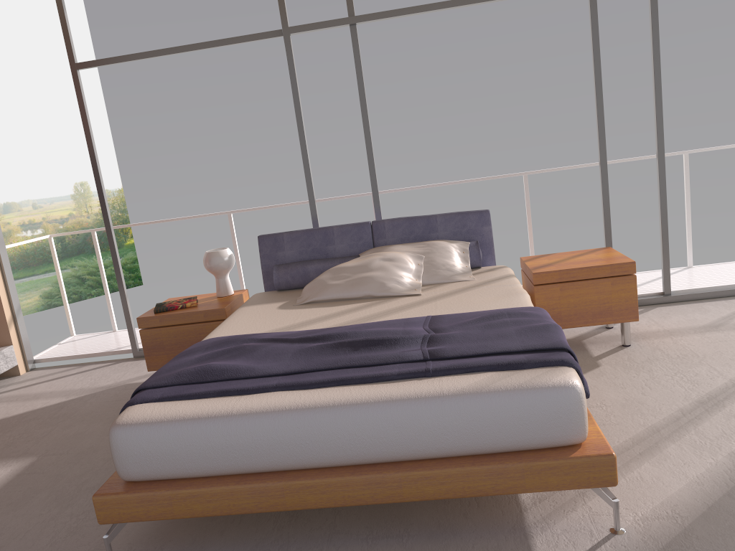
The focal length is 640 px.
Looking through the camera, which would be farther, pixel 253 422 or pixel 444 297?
pixel 444 297

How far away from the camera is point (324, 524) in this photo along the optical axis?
259cm

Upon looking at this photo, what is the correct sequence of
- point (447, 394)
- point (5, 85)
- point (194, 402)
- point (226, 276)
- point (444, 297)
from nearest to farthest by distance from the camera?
point (447, 394)
point (194, 402)
point (444, 297)
point (226, 276)
point (5, 85)

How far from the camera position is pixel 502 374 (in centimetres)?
241

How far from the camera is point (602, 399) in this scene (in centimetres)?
338

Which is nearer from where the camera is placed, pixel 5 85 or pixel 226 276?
pixel 226 276

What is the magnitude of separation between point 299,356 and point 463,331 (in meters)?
0.75

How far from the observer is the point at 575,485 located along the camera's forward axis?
7.42 feet

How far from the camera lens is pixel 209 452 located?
2.41m

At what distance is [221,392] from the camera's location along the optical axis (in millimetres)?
2588

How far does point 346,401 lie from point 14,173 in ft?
71.5

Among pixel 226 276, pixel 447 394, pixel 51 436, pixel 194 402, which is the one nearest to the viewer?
pixel 447 394

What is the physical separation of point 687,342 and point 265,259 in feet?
9.46

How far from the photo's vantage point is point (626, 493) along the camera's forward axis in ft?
8.26

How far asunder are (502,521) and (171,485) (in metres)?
1.28

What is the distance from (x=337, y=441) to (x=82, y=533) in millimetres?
1317

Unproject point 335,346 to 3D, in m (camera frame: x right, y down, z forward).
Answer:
(-0.14, 0.32, 2.87)

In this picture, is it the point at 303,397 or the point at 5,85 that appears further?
the point at 5,85

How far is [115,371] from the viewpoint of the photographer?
511 cm

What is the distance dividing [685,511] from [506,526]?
657 millimetres

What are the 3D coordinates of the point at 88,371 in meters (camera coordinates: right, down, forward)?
(-2.29, 0.79, 5.24)

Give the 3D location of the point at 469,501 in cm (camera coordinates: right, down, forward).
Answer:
(42, 93, 261)

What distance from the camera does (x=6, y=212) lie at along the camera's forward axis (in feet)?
67.2
